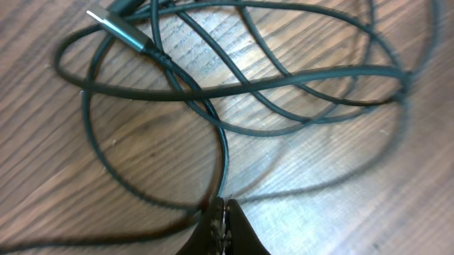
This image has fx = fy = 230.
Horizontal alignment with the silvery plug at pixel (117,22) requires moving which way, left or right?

left

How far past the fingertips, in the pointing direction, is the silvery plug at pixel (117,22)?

2.8 in

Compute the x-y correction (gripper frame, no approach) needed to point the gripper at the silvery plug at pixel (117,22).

left: 2.4 in, then up: 2.7 in

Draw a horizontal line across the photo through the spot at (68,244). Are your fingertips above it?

yes

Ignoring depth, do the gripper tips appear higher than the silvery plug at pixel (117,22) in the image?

no

